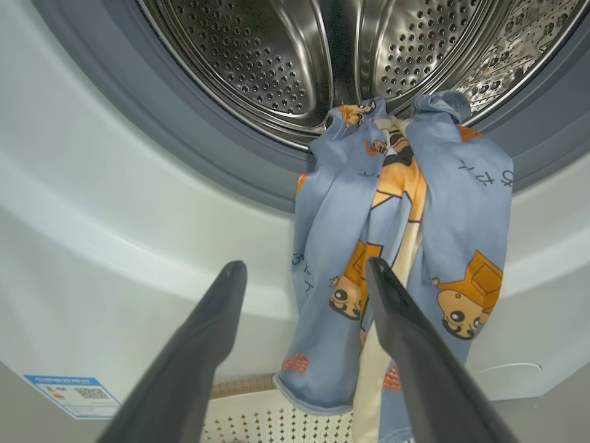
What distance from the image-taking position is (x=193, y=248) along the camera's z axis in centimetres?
19.9

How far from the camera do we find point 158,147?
159 millimetres

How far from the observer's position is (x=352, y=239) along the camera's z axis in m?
0.17

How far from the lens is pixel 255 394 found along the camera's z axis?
0.27 metres

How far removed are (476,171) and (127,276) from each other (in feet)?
0.71

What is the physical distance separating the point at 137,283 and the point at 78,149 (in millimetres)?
85

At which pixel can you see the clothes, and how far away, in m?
(346,247), 0.176 m

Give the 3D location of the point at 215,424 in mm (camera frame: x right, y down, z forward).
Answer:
(-74, 191, 291)

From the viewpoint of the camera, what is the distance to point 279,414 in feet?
1.00

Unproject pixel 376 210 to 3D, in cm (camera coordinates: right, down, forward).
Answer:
(4.6, -0.6, 17.1)

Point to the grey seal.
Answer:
[168,129]

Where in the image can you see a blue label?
[72,394]

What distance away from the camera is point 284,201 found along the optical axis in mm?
184

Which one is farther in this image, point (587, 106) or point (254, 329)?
point (254, 329)

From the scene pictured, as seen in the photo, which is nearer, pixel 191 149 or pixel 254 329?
pixel 191 149

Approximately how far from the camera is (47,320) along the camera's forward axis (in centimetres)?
21.2

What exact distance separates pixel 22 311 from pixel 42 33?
17.6 centimetres

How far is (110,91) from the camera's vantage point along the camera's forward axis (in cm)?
14.1

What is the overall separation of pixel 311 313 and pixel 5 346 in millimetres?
233

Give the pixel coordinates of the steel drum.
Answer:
(267, 55)

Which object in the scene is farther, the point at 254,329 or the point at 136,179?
the point at 254,329
